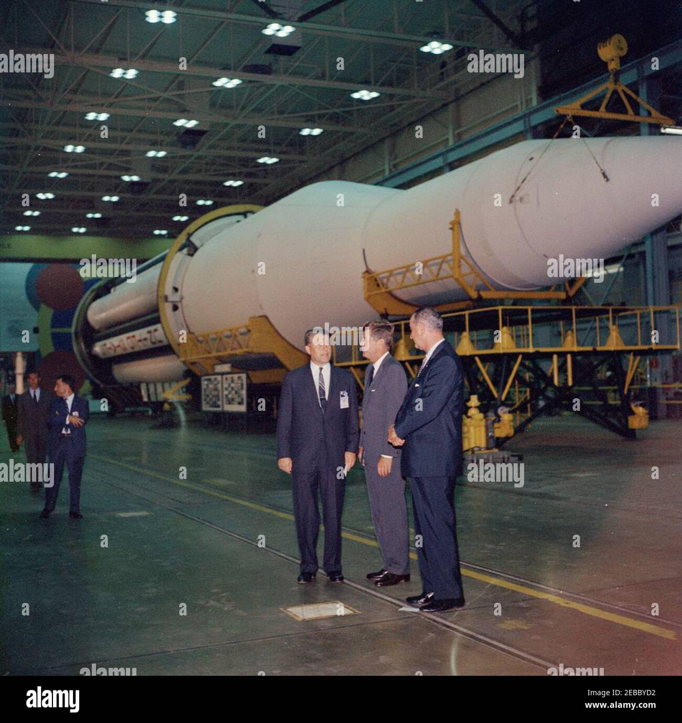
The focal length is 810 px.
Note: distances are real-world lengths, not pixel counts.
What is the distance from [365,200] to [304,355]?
162 inches

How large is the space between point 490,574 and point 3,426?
28.1 m

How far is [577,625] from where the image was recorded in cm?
448

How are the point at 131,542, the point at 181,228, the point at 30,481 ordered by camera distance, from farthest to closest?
1. the point at 181,228
2. the point at 30,481
3. the point at 131,542

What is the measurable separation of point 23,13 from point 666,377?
19.9 metres

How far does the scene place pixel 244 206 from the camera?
22.2 m

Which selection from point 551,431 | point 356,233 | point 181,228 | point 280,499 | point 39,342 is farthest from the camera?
point 181,228

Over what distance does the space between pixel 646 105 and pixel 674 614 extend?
941 centimetres

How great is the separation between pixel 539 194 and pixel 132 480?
7056 mm

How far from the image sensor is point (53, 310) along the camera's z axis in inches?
1184

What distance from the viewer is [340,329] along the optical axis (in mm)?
14938

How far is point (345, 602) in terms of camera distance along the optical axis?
16.9ft

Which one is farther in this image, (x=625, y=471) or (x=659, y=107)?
(x=659, y=107)

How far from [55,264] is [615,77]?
905 inches

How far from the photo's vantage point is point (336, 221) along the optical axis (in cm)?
1448

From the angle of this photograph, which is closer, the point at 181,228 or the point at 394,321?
the point at 394,321

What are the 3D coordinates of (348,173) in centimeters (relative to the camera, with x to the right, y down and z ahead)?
(30, -793, 3441)

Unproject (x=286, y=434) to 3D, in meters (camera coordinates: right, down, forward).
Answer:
(-0.39, 0.52, 5.86)

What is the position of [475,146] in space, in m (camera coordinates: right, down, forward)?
(4.21, -6.75, 25.55)

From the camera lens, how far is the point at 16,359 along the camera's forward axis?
2908 centimetres

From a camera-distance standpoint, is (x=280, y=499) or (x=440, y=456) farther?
(x=280, y=499)

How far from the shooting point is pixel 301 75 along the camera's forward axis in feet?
87.2

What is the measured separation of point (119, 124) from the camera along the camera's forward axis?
30641 mm
